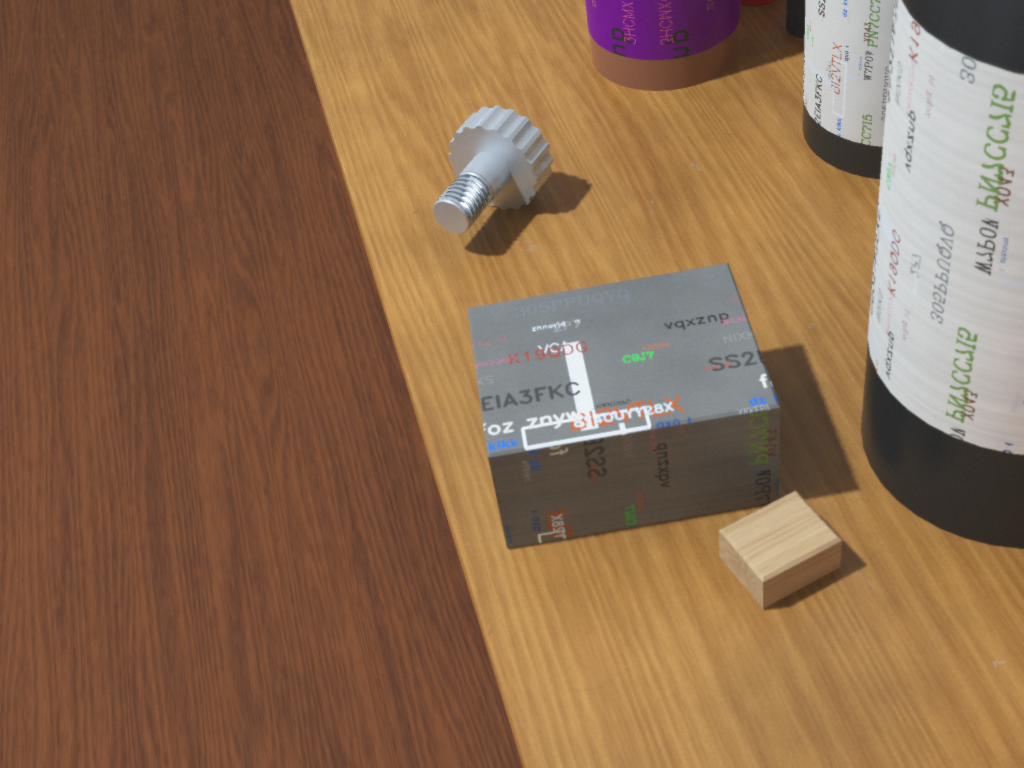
The estimated distance from the bolt near (492, 167) to the box near (624, 405) is 152 millimetres.
The real-world distance between the spot at (193, 318) and the block near (780, 549) is approximately 1479 millimetres.
The estimated distance from the spot at (947, 456) to the spot at (783, 85) is 236 millimetres.
From where the picture was taken, the box near (624, 405) is about 389 millimetres away.
Of the block near (780, 549) and the bolt near (492, 167), the camera is farther from the bolt.
